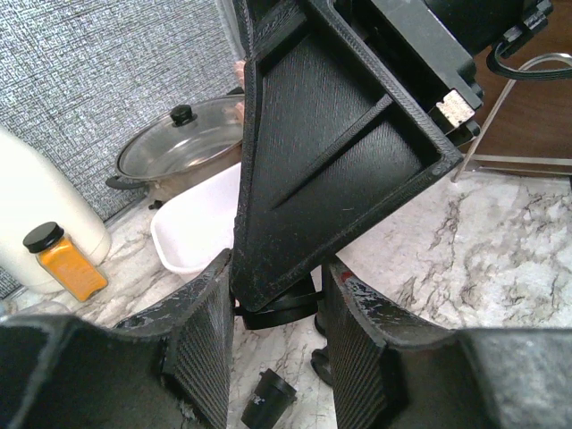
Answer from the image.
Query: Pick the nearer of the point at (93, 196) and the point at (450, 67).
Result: point at (450, 67)
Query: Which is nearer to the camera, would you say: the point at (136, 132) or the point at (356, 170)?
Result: point at (356, 170)
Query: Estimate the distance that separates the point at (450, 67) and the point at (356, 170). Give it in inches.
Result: 1.5
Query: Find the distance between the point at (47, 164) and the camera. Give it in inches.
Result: 18.3
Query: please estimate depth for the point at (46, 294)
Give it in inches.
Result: 19.6
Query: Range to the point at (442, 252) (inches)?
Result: 14.5
